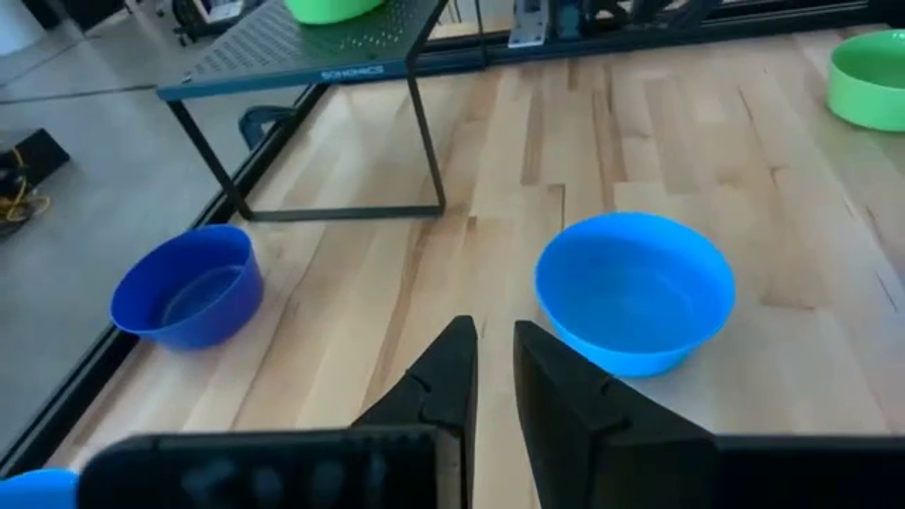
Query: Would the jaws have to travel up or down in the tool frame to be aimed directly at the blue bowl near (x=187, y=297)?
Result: down
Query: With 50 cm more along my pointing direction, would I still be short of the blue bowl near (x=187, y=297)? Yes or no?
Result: no
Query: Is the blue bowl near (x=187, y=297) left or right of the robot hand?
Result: left
